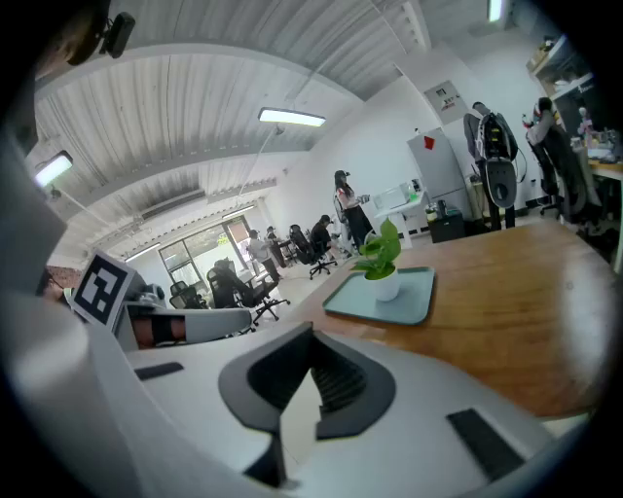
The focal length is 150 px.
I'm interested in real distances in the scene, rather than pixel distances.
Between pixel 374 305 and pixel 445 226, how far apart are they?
5.585 feet

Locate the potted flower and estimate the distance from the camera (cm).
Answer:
(385,272), 38.1 cm

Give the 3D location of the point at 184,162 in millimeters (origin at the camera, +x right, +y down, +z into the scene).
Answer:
(-1996, -1323, 1700)

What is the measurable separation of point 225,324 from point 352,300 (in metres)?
0.421

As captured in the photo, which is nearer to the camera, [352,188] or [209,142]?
[209,142]

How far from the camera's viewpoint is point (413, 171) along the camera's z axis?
2.064 meters

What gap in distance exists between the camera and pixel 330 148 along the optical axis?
293.5cm

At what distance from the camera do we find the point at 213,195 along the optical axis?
3.506m

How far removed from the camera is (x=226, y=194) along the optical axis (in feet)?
12.191

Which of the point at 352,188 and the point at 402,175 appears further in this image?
the point at 352,188

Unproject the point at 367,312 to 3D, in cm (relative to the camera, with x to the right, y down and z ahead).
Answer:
(16.2, 19.0, 38.7)

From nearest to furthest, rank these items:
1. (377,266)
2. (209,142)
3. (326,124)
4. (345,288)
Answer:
(377,266), (345,288), (209,142), (326,124)

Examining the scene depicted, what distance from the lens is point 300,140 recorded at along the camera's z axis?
9.820 feet

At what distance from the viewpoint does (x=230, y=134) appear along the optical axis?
188.2cm

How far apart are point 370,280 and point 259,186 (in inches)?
188.85

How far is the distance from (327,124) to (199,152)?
2.545 meters

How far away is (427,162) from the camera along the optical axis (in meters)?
1.478

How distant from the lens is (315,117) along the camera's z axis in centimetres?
186.7
